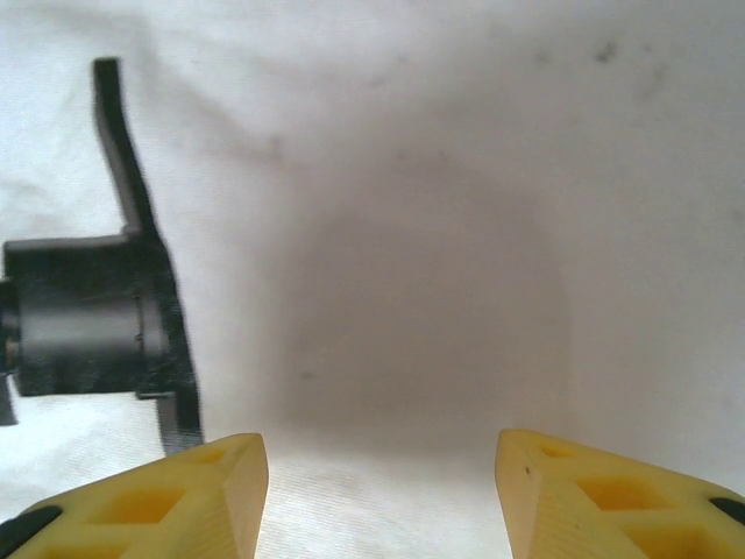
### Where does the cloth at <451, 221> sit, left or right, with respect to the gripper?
right

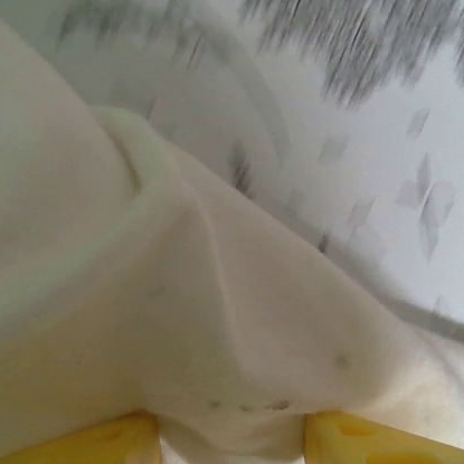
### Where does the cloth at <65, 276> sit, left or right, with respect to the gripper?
left

